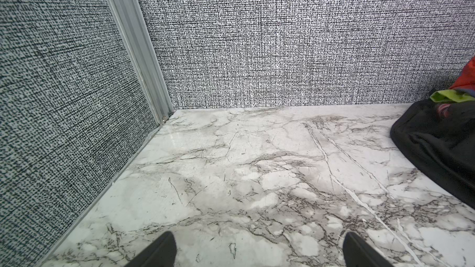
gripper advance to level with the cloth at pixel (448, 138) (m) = 0.18
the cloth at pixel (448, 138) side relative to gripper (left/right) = right
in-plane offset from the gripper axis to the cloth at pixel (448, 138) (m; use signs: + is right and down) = 0.30, 0.03
